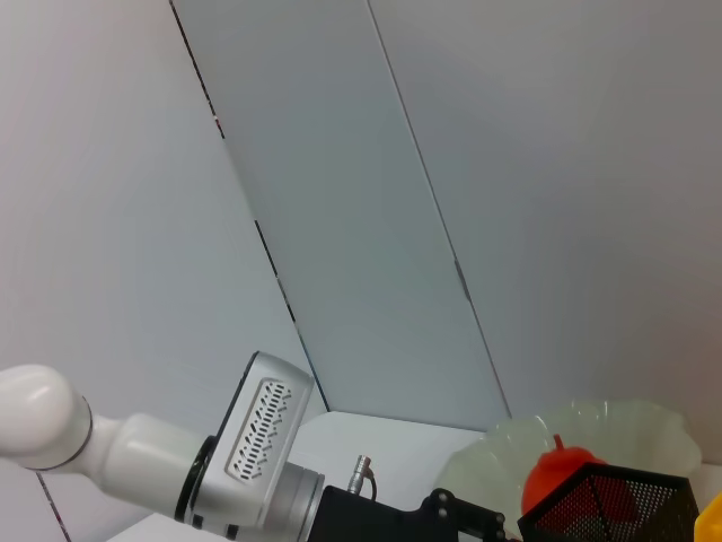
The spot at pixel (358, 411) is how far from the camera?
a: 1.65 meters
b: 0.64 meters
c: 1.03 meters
c
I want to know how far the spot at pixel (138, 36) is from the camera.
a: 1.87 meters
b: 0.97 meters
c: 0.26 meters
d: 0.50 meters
b
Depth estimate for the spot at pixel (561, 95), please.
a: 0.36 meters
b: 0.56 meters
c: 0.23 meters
b
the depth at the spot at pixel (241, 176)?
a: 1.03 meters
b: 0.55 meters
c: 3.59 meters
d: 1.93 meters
a
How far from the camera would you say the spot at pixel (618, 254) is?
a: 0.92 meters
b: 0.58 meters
b
